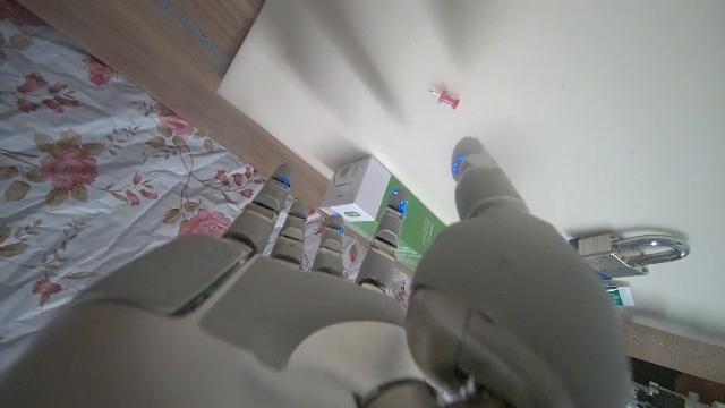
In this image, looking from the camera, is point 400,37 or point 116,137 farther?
point 116,137

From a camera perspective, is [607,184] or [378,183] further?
[378,183]

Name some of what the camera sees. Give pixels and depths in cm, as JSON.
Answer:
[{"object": "pin", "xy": [445, 96], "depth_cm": 18.1}]

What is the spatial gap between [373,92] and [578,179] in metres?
0.177

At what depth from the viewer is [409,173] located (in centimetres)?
29.3

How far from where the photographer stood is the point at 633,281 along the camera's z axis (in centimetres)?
29.3

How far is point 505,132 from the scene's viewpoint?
0.191 meters

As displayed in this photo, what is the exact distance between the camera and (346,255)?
69.8 cm

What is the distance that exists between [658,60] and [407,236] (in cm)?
23.8

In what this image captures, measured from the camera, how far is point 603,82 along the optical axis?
5.43 inches

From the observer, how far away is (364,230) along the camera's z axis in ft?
1.083

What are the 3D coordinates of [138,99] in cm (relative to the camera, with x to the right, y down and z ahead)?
(-37.8, -17.4, 42.0)

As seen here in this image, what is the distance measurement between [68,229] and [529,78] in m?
0.591

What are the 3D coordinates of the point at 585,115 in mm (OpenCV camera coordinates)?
(135, -56, 157)

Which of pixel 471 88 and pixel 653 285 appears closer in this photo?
pixel 471 88

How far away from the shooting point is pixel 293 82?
0.774ft

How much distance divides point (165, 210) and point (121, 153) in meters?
0.102

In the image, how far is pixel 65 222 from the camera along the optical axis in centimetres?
37.3
